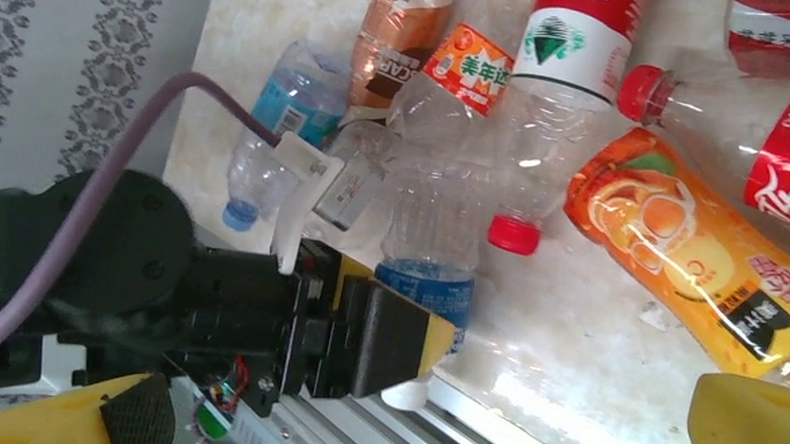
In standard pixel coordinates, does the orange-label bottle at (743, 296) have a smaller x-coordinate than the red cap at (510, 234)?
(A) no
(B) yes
(A) no
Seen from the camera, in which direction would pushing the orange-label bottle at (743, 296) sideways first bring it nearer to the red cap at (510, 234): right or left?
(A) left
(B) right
(A) left
